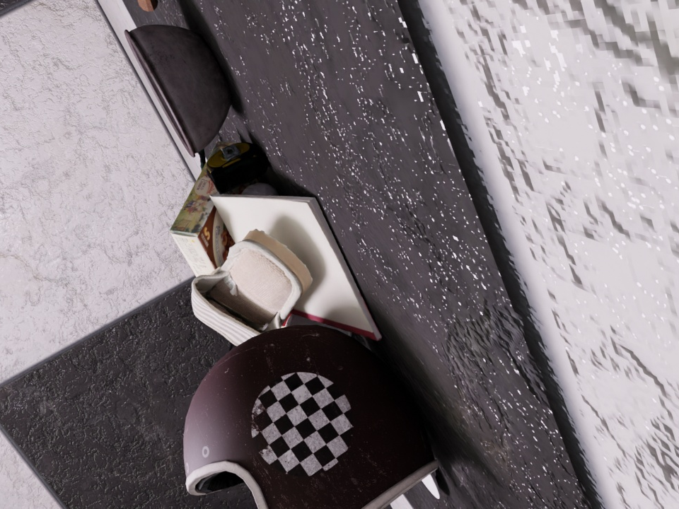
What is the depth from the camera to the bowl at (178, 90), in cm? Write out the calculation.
Edges: (139, 26), (204, 149)
Physical size across the line of sight ≈ 14.6 cm
Size in pixels = √((204 - 139)² + (149 - 26)²) = 139 px
Focal length ≈ 650 px
Distance from the camera = focal length × physical size / size in pixels = 650 × 14.6 / 139 = 68.3 cm
